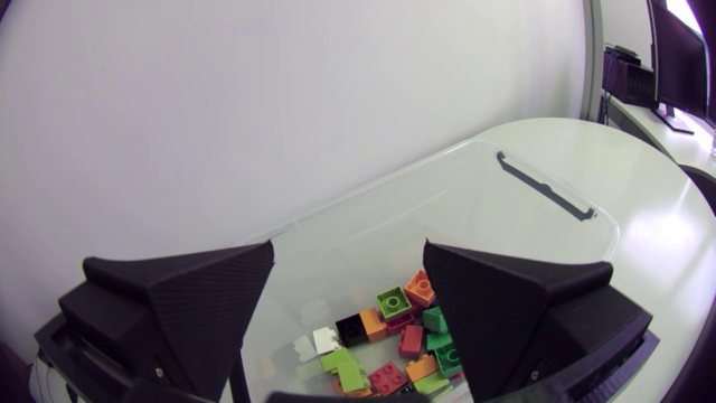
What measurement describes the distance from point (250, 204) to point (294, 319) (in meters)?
0.251

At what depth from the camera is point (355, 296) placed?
0.268 m

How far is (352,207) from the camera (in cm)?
22.1

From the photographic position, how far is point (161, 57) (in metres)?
0.262

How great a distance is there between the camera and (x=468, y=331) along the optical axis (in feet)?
0.218

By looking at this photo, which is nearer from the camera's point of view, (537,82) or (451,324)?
(451,324)

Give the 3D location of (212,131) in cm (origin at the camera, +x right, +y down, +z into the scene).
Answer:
(-21.1, -8.0, 35.0)

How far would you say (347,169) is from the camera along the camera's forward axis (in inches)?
19.48

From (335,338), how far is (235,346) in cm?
22.3

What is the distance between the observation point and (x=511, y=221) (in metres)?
0.230

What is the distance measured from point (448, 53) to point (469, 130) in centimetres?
22.3

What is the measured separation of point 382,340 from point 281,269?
15.6 cm

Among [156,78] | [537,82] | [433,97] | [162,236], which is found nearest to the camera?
[156,78]

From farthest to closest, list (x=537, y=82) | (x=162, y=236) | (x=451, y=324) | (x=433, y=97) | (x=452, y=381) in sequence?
(x=537, y=82), (x=433, y=97), (x=162, y=236), (x=452, y=381), (x=451, y=324)

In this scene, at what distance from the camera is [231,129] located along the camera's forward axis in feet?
1.192

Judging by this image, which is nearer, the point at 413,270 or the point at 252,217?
the point at 413,270

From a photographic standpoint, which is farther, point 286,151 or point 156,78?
point 286,151

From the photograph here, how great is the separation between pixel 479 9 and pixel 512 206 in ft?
1.737

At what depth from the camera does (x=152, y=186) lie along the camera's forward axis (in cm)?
33.4

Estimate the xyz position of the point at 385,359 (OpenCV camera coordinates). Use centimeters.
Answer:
(4.3, 20.3, 23.7)

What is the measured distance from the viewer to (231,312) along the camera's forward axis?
0.068 meters

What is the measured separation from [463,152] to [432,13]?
1.195 feet

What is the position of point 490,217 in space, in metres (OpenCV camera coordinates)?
(0.165, 0.040, 0.258)
